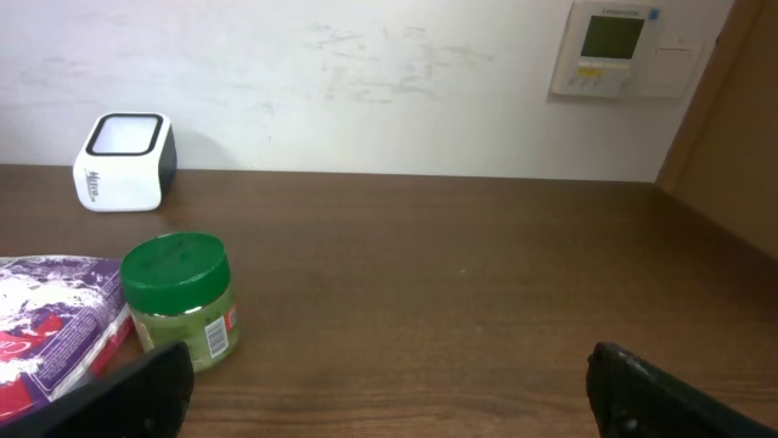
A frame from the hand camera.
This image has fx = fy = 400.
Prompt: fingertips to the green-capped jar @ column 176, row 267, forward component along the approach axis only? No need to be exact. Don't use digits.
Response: fifteen centimetres

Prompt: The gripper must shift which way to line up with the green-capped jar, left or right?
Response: left

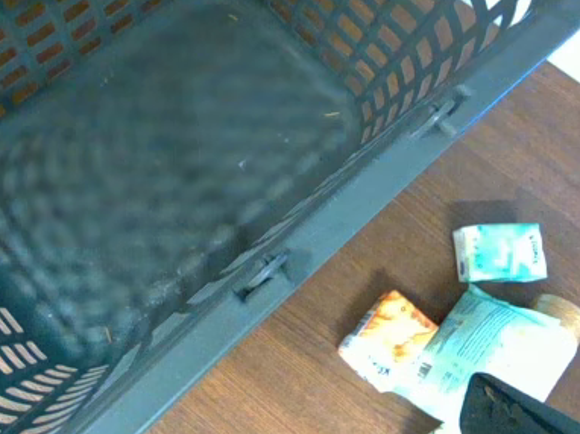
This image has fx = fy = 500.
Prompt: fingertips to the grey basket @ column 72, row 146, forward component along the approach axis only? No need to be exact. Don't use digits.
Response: thirty-three centimetres

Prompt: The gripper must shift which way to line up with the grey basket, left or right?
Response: left

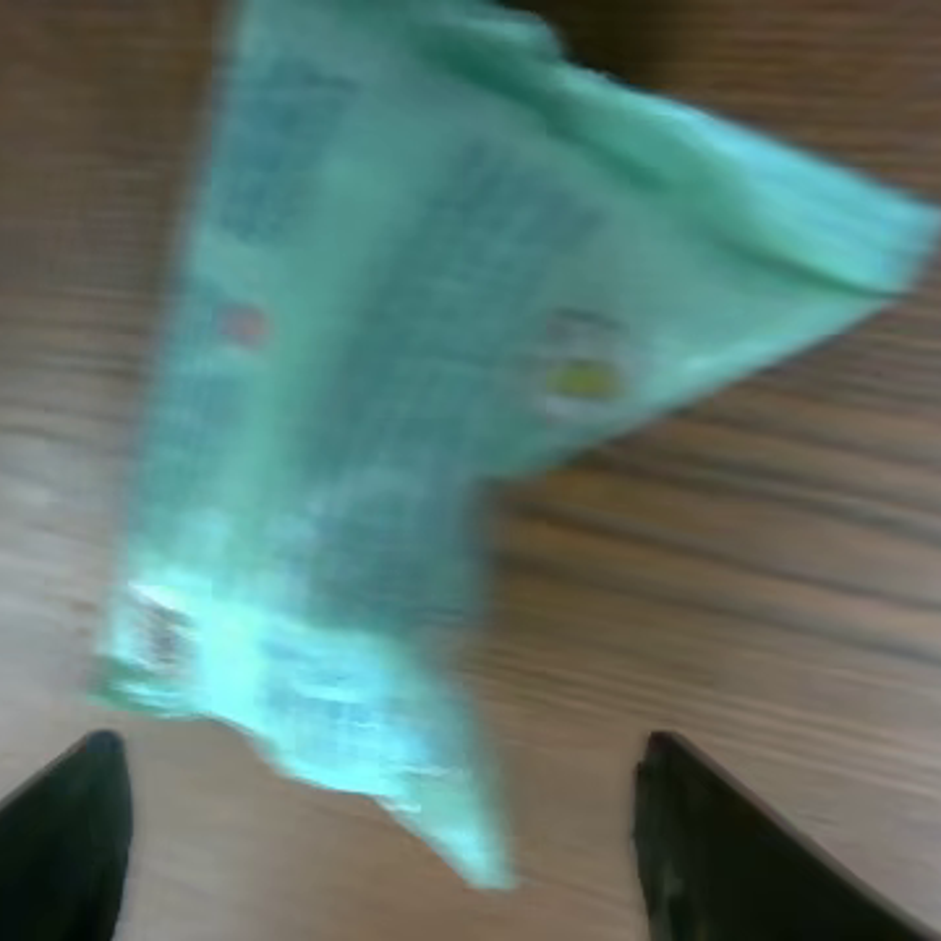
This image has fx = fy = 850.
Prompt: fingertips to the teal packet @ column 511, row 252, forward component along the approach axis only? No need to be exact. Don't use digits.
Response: three centimetres

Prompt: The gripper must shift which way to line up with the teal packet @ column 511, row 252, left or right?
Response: right

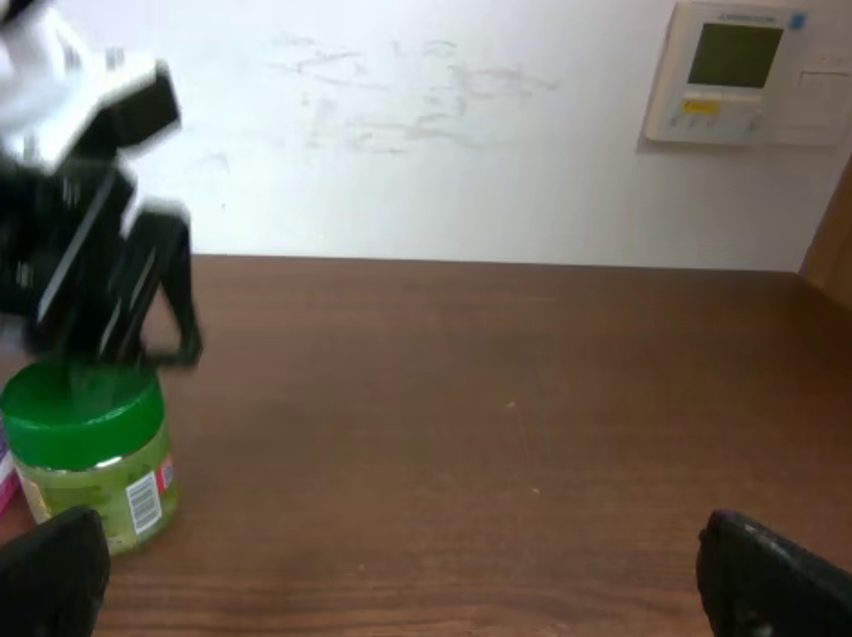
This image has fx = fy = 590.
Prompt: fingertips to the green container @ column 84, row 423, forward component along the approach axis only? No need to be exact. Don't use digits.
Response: thirteen centimetres

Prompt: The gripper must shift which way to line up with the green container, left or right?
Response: left

